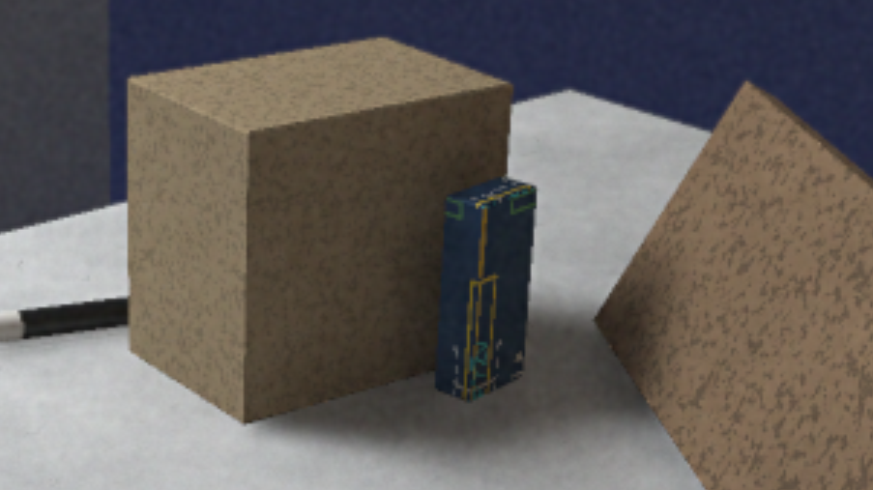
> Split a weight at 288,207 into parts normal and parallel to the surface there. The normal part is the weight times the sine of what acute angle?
Approximately 0 deg
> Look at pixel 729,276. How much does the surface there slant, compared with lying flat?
Approximately 62 deg
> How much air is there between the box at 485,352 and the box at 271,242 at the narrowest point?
Approximately 5 millimetres
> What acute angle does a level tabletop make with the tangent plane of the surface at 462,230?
Approximately 90 deg
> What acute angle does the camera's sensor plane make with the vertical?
Approximately 20 deg
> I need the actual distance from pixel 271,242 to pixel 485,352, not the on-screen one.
Approximately 71 millimetres
